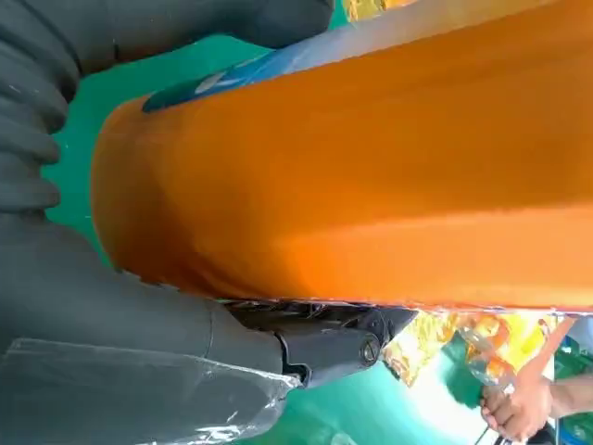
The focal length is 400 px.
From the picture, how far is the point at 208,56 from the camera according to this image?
0.23 m

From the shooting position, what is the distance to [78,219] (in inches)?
8.58

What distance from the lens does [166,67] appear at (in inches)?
8.66

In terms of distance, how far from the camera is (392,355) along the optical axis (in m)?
0.41

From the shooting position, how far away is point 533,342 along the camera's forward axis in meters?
0.48

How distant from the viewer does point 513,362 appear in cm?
47.8

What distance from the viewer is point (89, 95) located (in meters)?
0.20
